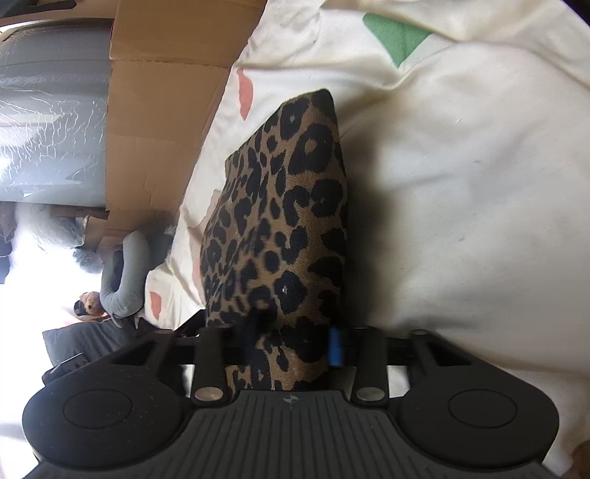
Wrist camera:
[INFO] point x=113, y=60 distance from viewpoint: 0.262 metres
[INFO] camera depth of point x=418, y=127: 0.100 metres
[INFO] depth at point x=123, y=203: 0.644 metres
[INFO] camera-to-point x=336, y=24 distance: 0.121 metres
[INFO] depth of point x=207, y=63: 0.332 metres
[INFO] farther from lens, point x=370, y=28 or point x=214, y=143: point x=214, y=143
